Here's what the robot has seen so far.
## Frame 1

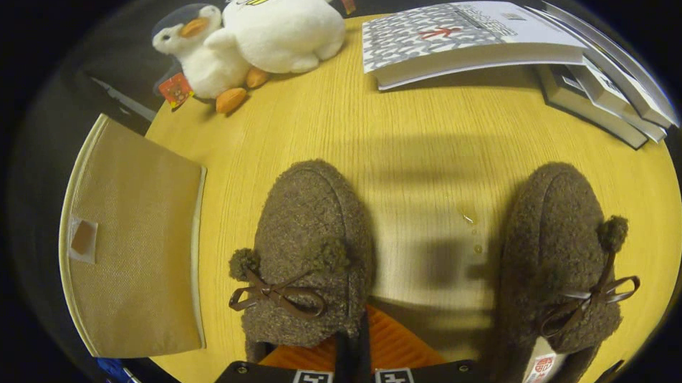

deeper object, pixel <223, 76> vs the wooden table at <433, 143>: pixel <223, 76>
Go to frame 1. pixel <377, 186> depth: 7.7 inches
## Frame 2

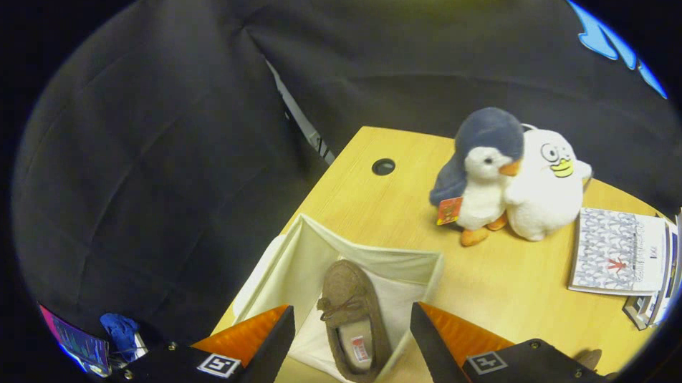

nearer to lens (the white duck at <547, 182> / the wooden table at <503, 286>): the white duck
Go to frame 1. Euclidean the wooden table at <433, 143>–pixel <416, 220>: 3.2 inches
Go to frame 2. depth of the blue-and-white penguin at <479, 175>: 10.2 inches
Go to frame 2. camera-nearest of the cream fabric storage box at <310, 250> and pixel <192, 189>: the cream fabric storage box at <310, 250>
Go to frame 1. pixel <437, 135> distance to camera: 7.7 inches
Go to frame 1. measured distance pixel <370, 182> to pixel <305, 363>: 6.4 inches
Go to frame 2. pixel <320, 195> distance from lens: 22.5 inches
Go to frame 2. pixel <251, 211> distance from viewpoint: 33.0 inches
